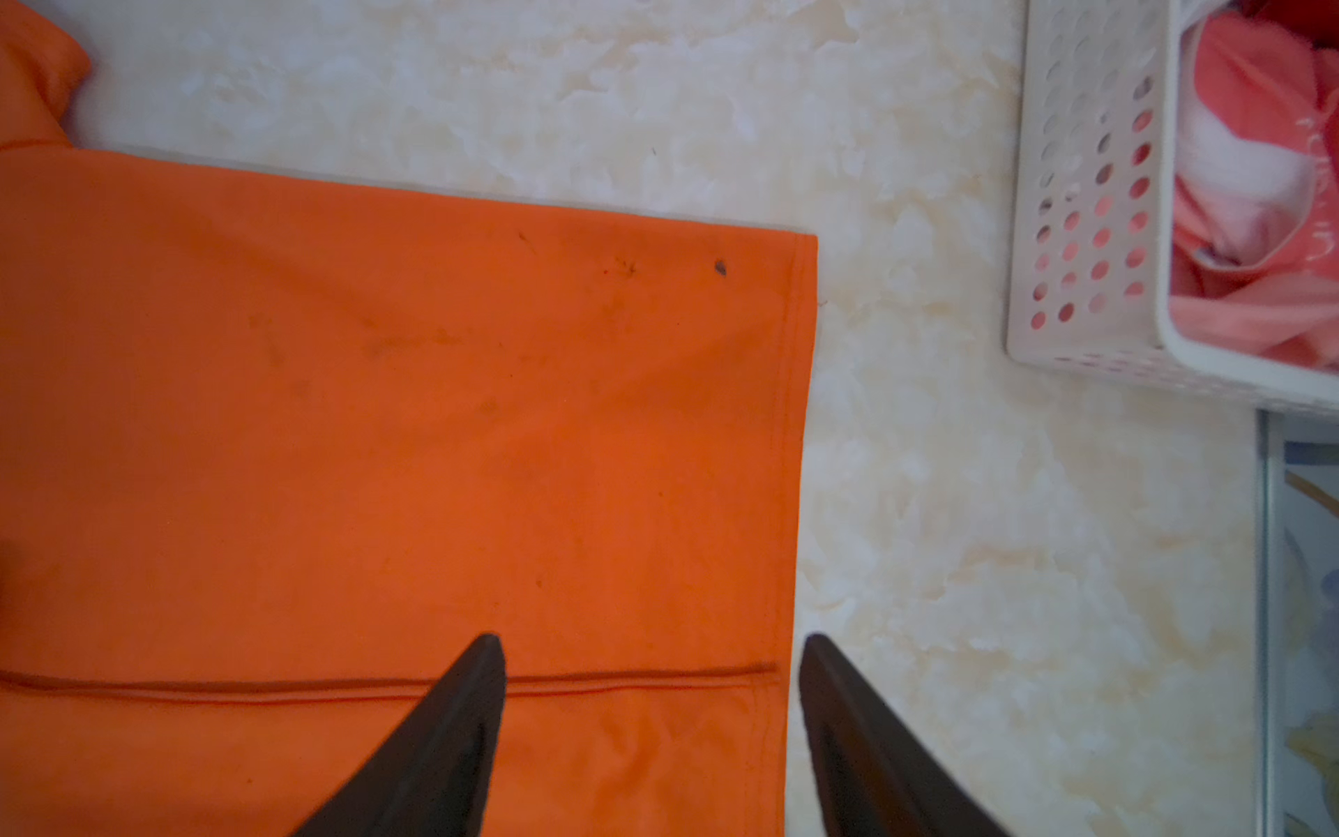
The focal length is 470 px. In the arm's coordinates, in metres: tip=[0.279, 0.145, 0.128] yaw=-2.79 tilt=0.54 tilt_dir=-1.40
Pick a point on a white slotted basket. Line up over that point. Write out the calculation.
White slotted basket: at (1088, 217)
Going straight down, the gripper lands at: (629, 539)
Gap right in the image: about 0.214 m
Gap up in the image: about 0.143 m
Image right, in the arm's axes = (cos(yaw), sin(yaw)) = (cos(-2.79), sin(-2.79)) = (-0.939, -0.344)
Image up, in the arm's axes = (-sin(yaw), cos(yaw)) = (0.344, -0.939)
Move = gap right * image right + gap up * image up = 0.214 * (-0.939, -0.344) + 0.143 * (0.344, -0.939) = (-0.152, -0.208) m
Goal = tip + move = (0.279, 0.145) + (-0.152, -0.208) = (0.127, -0.063) m
Distance to move = sqrt((-0.152)^2 + (-0.208)^2) = 0.258 m
Already lined up (within 0.02 m)? 0.258 >= 0.02, so no
